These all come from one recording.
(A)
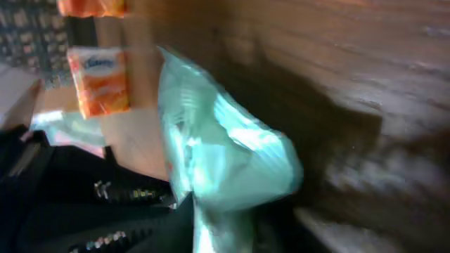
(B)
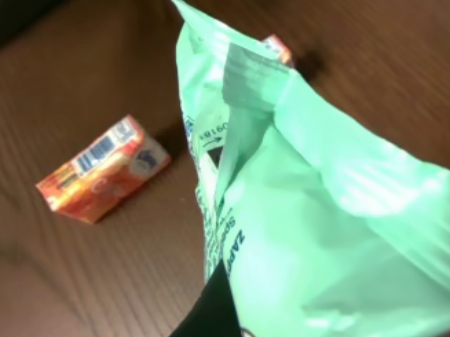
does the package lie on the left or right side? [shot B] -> Left.
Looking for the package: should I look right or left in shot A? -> Left.
